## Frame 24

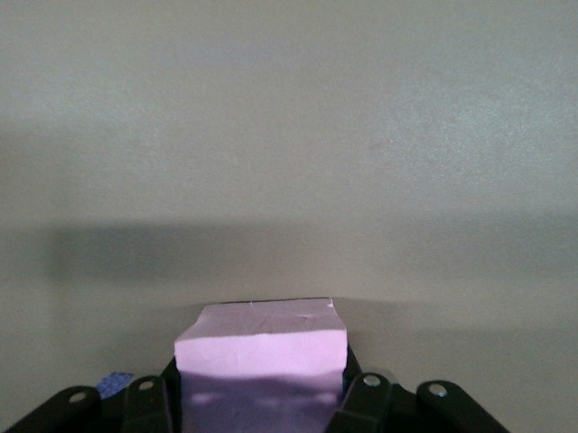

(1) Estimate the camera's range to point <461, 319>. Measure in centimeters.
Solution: 17.1 cm.
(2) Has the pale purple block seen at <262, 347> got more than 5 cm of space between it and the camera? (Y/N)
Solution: Y.
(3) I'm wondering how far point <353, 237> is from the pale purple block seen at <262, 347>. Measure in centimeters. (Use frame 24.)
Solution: 7.6 cm.
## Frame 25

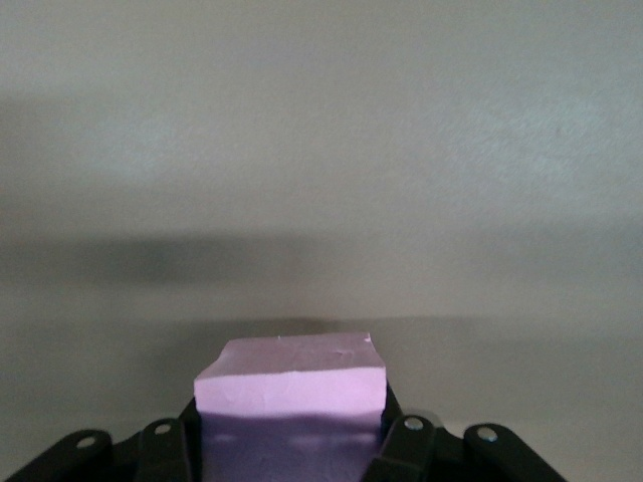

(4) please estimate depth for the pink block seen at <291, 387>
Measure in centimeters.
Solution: 11.5 cm.
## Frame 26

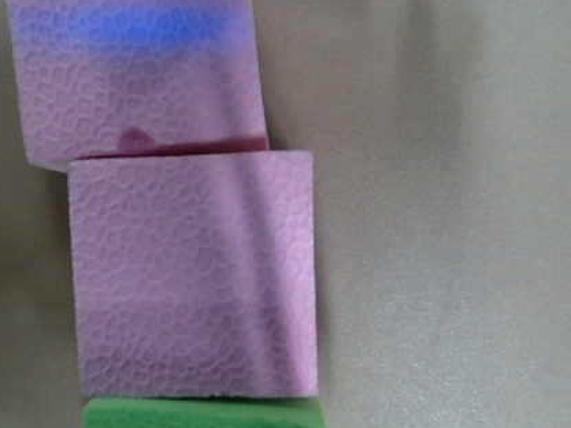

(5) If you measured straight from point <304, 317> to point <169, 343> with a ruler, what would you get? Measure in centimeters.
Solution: 3.5 cm.
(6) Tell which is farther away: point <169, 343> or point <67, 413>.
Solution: Point <67, 413>.
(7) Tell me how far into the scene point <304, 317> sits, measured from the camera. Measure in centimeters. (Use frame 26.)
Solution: 13.3 cm.
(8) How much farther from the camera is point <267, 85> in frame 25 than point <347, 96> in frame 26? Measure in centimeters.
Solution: 2.8 cm.
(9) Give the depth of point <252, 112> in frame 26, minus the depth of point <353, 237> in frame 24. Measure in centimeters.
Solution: -3.5 cm.
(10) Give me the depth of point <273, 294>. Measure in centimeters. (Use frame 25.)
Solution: 22.3 cm.
